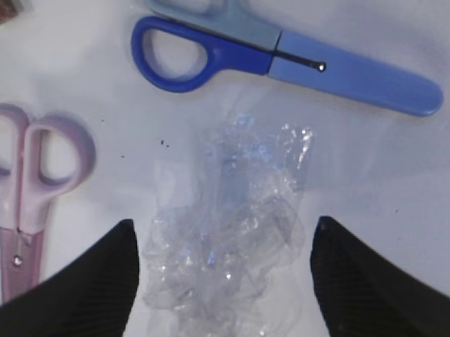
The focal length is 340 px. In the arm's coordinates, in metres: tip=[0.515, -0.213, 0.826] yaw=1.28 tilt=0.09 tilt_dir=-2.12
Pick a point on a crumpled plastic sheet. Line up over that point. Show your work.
Crumpled plastic sheet: at (225, 225)
Where the gripper would land: (228, 181)
Gap right in the picture ≈ -0.002 m
Gap up in the picture ≈ -0.022 m
Picture right, in the arm's axes = (cos(yaw), sin(yaw)) = (cos(1.28), sin(1.28)) = (0.287, 0.958)
Picture up, in the arm's axes = (-sin(yaw), cos(yaw)) = (-0.958, 0.287)
Move = gap right × picture right + gap up × picture up = -0.002 × (0.287, 0.958) + (-0.022) × (-0.958, 0.287) = (0.021, -0.008) m
New position = tip + move = (0.515, -0.213) + (0.021, -0.008) = (0.536, -0.221) m
Distance to move = √(0.021² + (-0.008)²) = 0.022 m
Lined up already (within 0.02 m)? 0.022 ≥ 0.02, so no
